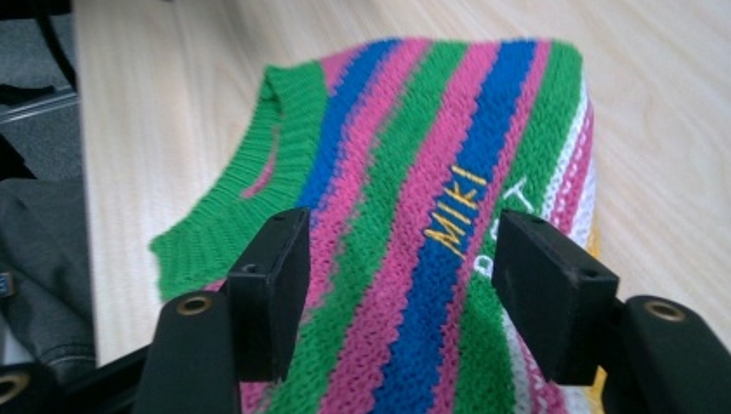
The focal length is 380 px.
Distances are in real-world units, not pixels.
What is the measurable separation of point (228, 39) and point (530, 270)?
0.658ft

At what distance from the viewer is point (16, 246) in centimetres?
24.0

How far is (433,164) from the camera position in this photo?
133 millimetres

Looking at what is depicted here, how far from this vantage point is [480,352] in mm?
107

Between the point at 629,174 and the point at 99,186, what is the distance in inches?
8.97

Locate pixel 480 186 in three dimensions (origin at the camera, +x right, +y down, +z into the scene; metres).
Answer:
(0.039, -0.007, 0.128)

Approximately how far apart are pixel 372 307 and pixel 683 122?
16.7 cm

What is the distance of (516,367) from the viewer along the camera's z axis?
0.098 meters

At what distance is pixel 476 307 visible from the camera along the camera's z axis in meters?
0.105

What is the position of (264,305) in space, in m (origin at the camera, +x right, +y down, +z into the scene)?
(-0.018, 0.018, 0.067)

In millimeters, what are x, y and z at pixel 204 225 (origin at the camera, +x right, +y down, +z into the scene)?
(-64, 7, 148)

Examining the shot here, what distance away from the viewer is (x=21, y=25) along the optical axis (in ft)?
3.853

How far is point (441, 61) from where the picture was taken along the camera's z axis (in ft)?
0.501

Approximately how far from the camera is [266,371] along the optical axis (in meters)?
0.070

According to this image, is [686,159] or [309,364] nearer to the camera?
[309,364]

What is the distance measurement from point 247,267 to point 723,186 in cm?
18.9

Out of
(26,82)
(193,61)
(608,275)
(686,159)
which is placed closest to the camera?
(608,275)

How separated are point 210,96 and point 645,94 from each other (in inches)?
8.30

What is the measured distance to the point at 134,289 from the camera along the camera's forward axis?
142mm

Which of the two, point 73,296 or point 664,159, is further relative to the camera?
point 73,296

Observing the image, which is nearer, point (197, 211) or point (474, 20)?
point (197, 211)

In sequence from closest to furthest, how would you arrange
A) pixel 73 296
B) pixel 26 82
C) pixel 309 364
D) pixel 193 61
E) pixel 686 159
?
pixel 309 364, pixel 686 159, pixel 193 61, pixel 73 296, pixel 26 82

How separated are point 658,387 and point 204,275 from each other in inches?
4.51
